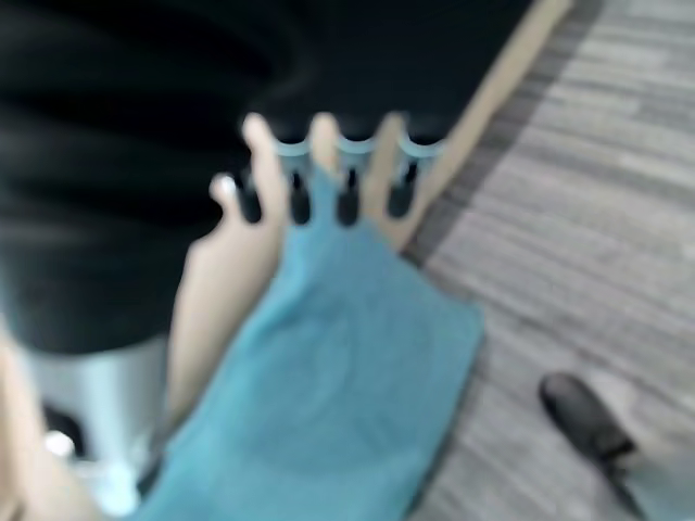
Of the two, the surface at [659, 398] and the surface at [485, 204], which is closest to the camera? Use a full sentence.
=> Comparing the surface at [659, 398] and the surface at [485, 204], the smaller distance from the camera belongs to the surface at [659, 398].
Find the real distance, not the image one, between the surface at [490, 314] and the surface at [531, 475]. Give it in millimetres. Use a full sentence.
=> The surface at [490, 314] and the surface at [531, 475] are 239 millimeters apart.
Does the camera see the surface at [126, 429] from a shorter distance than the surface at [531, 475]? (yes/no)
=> Yes.
